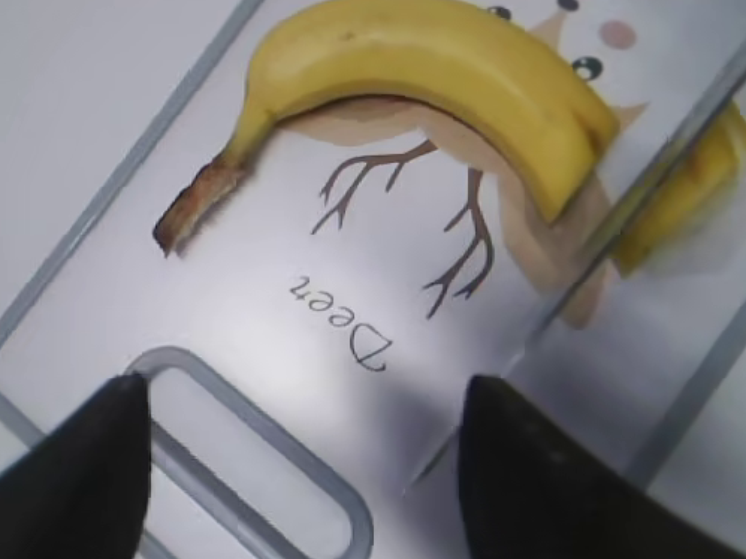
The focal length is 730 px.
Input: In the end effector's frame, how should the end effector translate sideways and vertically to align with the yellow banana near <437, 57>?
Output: right: 4.7 cm / up: 4.1 cm
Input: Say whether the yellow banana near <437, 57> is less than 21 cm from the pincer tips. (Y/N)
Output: Y
